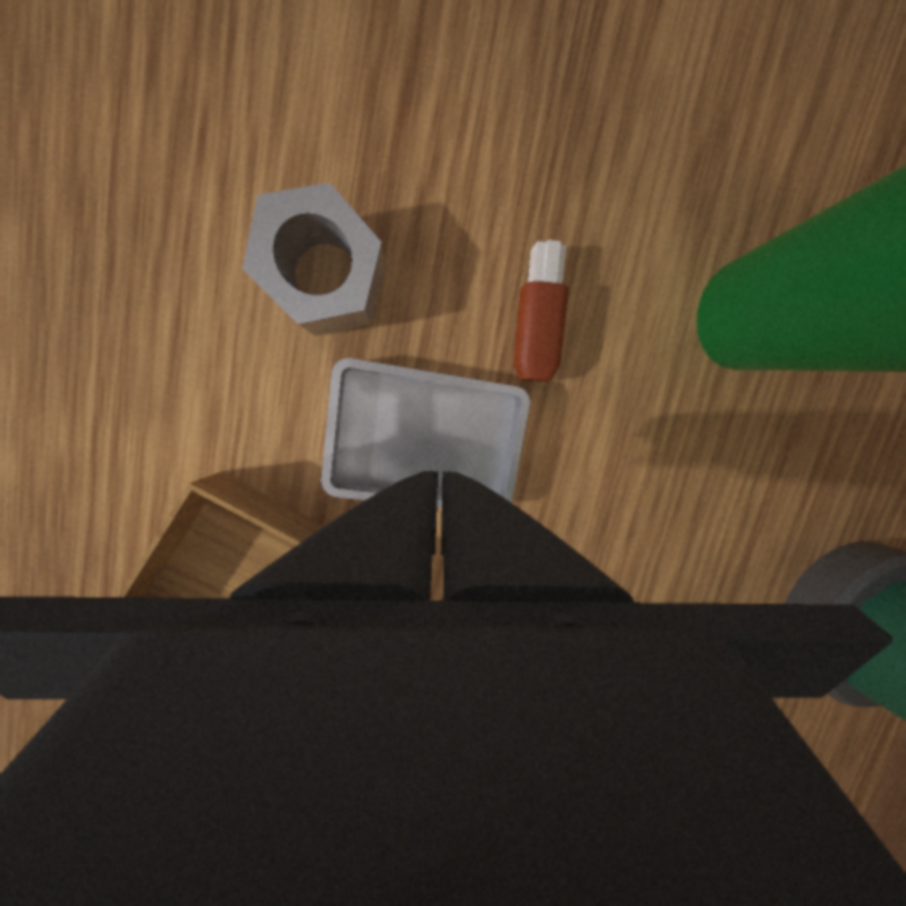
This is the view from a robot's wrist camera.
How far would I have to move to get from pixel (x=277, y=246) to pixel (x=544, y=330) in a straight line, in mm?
97
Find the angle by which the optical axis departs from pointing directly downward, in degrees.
12
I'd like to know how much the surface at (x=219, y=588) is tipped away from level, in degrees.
0
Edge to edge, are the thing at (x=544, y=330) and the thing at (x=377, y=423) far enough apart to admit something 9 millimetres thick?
No
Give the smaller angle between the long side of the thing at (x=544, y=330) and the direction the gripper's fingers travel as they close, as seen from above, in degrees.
88
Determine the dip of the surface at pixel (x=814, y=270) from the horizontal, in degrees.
84
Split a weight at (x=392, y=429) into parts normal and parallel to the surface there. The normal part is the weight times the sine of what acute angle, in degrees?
90
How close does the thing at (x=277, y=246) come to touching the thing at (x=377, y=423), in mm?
12
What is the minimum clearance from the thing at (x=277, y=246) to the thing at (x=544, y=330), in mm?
54
